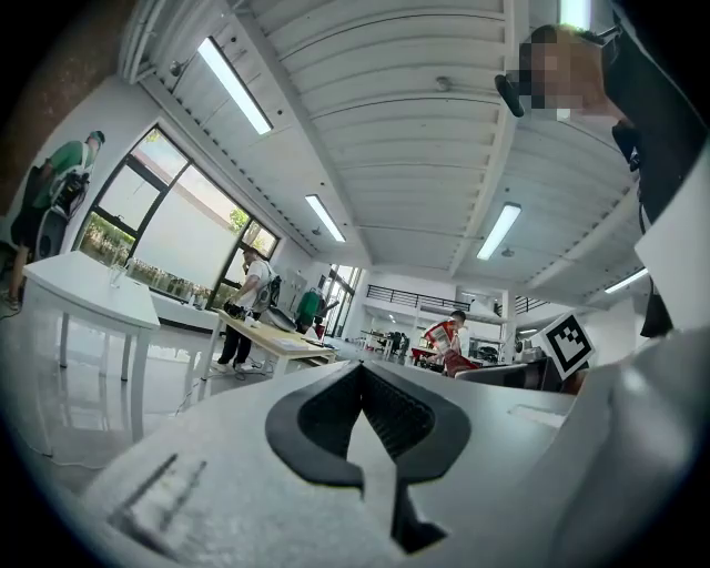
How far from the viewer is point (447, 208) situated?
205.7 centimetres

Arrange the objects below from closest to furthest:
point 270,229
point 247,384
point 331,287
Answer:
point 247,384
point 270,229
point 331,287

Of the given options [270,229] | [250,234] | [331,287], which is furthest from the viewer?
[331,287]

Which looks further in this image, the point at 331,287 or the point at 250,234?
the point at 331,287

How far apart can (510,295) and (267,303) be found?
4600 mm

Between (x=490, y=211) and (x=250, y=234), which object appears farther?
(x=250, y=234)

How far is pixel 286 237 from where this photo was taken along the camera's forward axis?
3.850 metres

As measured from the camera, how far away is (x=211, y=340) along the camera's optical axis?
1.258 m

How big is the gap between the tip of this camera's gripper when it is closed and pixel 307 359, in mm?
3782

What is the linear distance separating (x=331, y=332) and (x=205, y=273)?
13.021 feet

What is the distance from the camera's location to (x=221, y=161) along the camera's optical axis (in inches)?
77.67

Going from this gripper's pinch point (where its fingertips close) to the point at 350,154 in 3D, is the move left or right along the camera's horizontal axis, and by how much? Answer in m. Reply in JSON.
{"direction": "left", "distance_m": 0.095}

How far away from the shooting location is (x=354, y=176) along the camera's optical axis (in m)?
2.063

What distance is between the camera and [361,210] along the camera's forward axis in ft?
8.853

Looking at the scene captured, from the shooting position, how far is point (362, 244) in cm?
337.3

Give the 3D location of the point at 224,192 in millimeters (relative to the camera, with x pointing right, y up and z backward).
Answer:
(-2505, 1600, -2472)

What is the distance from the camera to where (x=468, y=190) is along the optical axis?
1.672 meters

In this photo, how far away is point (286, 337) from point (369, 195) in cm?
215.0

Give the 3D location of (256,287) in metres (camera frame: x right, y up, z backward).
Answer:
(-1.141, -0.124, -1.734)

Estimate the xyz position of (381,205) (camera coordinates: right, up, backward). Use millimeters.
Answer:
(368, 1103, -2457)

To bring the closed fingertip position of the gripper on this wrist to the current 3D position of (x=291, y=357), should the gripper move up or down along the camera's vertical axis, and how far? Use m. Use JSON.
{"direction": "down", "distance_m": 0.520}

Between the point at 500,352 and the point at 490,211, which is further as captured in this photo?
the point at 500,352

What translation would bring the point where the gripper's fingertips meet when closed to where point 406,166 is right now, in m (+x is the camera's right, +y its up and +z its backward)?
(0.565, 1.334, -1.589)

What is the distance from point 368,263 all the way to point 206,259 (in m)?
3.564

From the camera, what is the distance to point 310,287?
16.440 ft

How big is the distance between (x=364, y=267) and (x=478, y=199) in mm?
3007

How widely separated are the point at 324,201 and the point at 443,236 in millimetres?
2130
